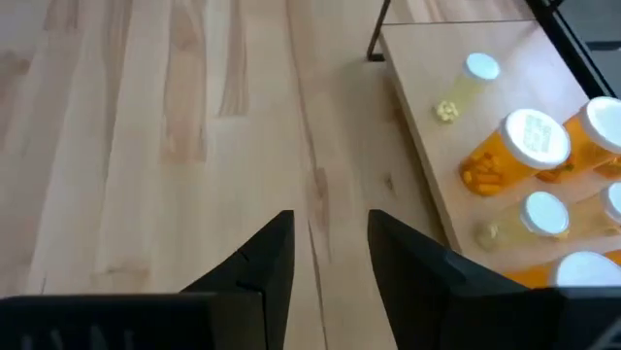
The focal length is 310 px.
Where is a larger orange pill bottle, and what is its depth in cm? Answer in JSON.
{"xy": [525, 149], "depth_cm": 19.8}
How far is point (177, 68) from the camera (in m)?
0.343
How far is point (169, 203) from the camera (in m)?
0.276
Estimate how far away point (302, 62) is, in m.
0.365
